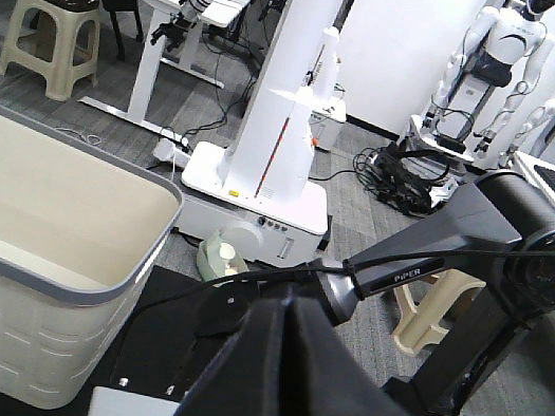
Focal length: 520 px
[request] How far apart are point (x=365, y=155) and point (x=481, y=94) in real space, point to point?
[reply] I get 893mm.
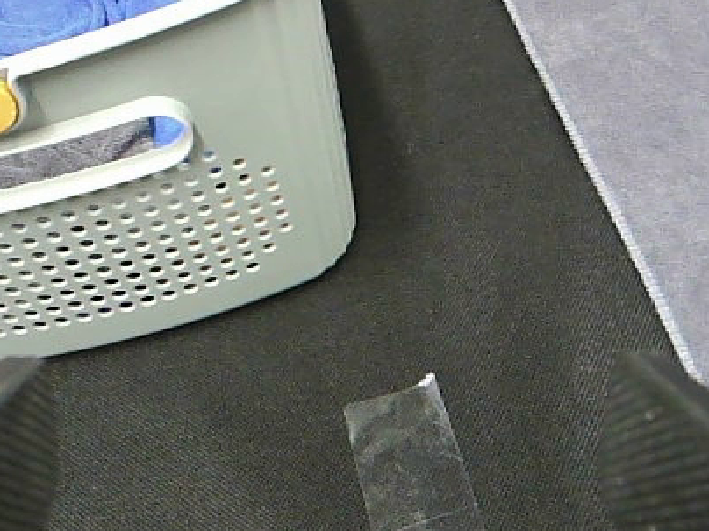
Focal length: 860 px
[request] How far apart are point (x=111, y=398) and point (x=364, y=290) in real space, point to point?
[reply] I get 131mm.
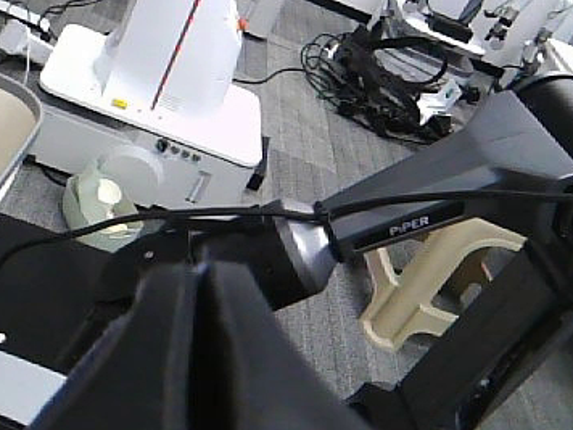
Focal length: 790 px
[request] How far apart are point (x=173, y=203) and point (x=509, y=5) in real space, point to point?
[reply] I get 2419mm.
